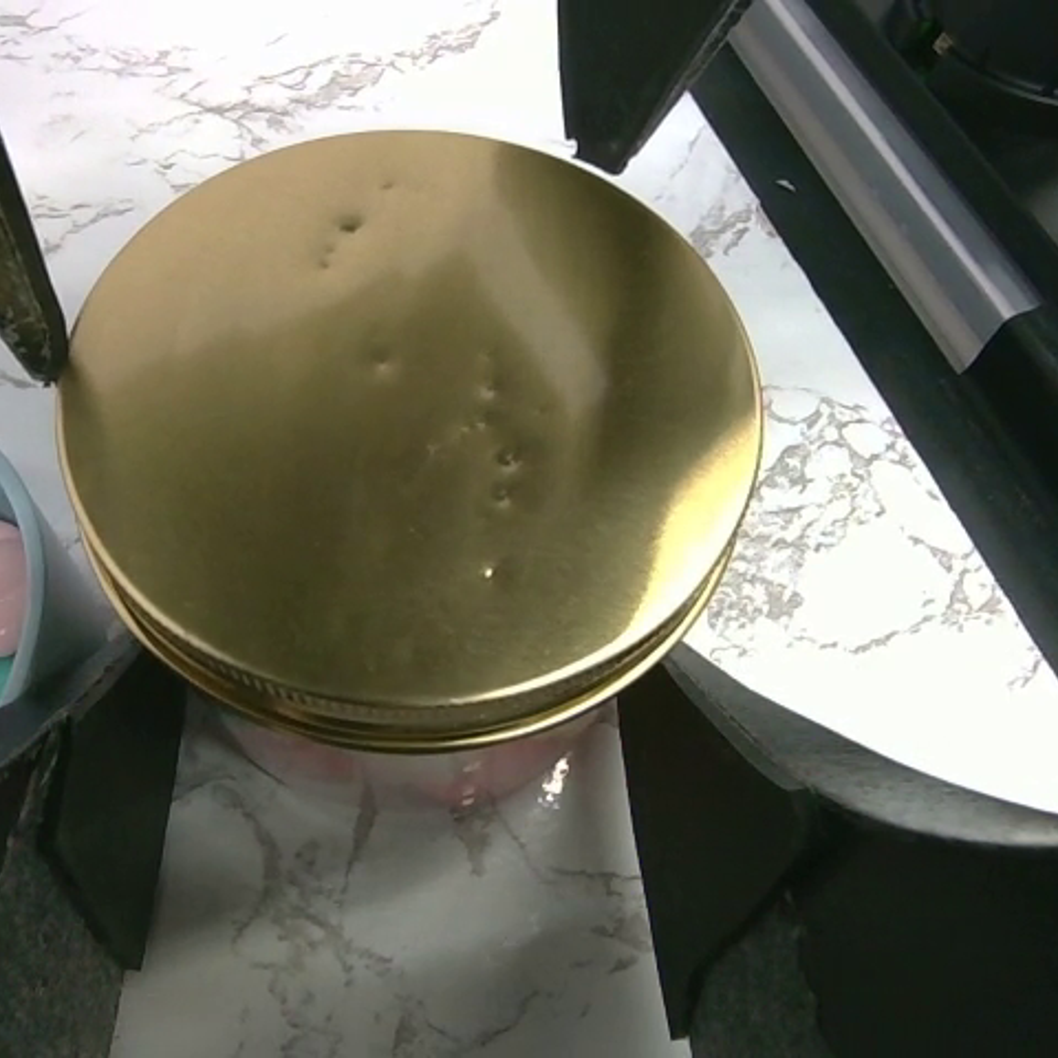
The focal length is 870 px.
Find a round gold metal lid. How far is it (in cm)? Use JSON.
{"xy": [408, 397], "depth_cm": 9.9}
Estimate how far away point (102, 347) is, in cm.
10.1
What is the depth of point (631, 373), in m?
0.101
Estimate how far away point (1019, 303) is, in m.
0.197
